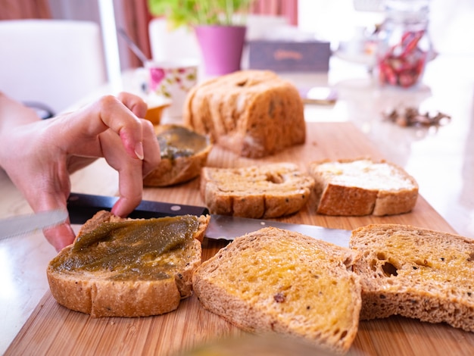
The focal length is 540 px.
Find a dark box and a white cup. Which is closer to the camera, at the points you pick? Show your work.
Dark box: at (289, 56), depth ≈ 100.8 cm
White cup: at (172, 82), depth ≈ 78.2 cm
Comparison: 78.2 < 100.8
Closer to the camera: white cup
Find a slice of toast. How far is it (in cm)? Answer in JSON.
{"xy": [283, 286], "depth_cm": 42.1}
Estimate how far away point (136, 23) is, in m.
1.410
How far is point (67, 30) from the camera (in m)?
1.019
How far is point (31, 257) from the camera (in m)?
0.488
